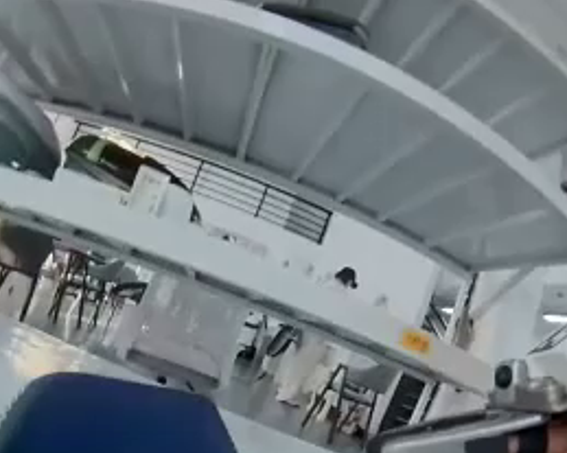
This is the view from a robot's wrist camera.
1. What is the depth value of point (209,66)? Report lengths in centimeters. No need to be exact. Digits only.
76
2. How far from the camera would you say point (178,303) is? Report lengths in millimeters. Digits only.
1296
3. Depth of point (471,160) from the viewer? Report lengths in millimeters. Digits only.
719
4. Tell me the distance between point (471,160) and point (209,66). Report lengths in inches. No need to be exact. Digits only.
23
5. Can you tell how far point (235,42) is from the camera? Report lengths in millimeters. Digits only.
662
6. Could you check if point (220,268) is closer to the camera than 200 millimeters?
no
